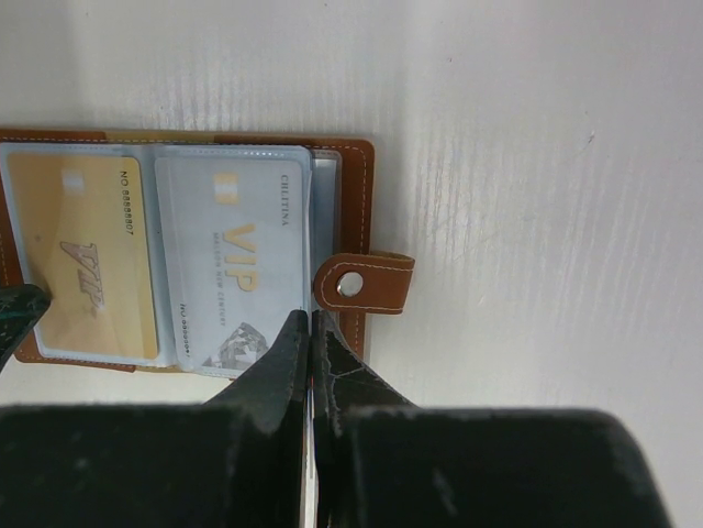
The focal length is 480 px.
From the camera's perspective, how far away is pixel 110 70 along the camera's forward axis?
0.169 metres

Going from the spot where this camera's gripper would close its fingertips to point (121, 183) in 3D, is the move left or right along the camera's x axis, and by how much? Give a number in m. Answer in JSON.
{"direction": "left", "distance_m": 0.074}

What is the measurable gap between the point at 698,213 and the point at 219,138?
176 millimetres

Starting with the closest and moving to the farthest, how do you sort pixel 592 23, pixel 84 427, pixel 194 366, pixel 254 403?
pixel 84 427 → pixel 254 403 → pixel 592 23 → pixel 194 366

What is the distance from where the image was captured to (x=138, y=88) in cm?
17.1

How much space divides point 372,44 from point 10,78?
0.452ft

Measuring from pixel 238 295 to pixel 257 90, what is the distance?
0.078 m

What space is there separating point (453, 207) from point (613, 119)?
0.197 feet

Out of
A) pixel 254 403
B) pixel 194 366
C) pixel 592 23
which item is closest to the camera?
pixel 254 403

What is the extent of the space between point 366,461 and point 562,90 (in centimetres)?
16.8

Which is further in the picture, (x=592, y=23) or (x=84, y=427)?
(x=592, y=23)

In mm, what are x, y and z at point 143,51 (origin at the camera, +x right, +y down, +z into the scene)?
(-75, -77, 166)

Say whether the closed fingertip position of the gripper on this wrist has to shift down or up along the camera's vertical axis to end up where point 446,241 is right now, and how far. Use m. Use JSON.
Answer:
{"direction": "up", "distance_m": 0.026}

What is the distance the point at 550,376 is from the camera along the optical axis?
20.3 cm

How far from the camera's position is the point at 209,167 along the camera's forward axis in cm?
17.1

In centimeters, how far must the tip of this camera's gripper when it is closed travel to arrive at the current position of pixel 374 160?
6.5

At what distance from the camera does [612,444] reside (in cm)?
3.3

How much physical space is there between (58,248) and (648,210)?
0.741 feet

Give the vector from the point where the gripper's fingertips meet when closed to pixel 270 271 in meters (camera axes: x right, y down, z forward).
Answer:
(-0.018, -0.015, 0.032)

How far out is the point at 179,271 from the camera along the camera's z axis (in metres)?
0.184

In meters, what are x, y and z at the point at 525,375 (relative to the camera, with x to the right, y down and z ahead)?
(0.072, 0.047, 0.204)

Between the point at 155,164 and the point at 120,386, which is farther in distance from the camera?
the point at 120,386

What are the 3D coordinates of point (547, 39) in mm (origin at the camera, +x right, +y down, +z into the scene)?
(64, -74, 161)

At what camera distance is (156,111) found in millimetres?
173

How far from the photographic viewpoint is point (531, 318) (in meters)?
0.195

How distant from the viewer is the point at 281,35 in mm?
163

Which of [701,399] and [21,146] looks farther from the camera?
[701,399]
